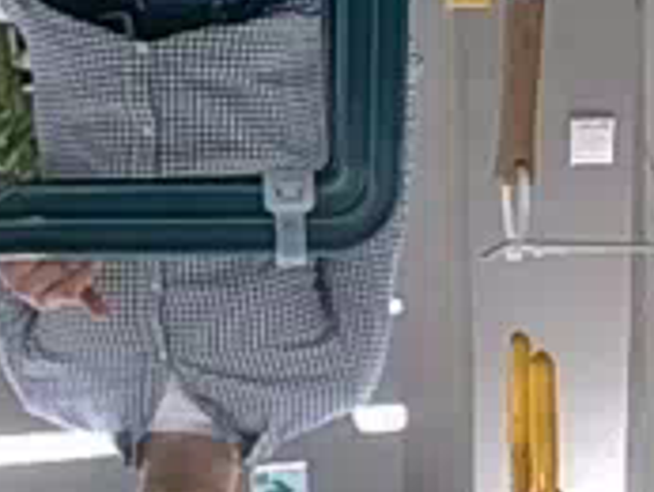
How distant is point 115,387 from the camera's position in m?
0.877

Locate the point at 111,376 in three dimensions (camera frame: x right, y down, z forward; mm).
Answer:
(-232, 140, 873)

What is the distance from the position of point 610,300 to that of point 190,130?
5.629ft

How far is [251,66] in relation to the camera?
812mm

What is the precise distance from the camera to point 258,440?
0.898 meters

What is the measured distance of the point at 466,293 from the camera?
7.496 feet

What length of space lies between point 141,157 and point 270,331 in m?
0.224

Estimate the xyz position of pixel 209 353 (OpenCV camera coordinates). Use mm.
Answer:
(-124, 114, 863)

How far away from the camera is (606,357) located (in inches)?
90.35

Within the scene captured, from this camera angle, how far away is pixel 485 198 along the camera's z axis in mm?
2225

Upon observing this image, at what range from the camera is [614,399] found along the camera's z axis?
234.3 cm

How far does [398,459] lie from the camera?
3.356 metres

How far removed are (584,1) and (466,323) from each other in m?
0.897

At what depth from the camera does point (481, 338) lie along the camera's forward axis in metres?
2.251

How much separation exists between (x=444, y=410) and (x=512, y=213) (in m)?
2.266

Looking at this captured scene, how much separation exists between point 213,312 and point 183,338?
0.140 ft

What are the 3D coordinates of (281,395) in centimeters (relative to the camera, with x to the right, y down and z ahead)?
(-4.9, 16.0, 87.8)
